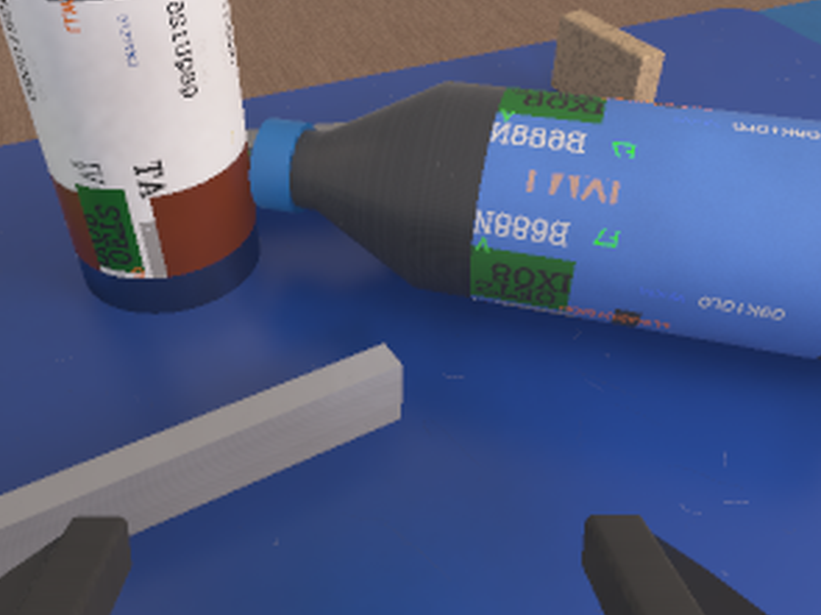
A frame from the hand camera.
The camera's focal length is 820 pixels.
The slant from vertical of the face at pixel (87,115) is 0°.
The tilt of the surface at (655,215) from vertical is 35°.
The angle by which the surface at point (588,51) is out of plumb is 1°.
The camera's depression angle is 41°.
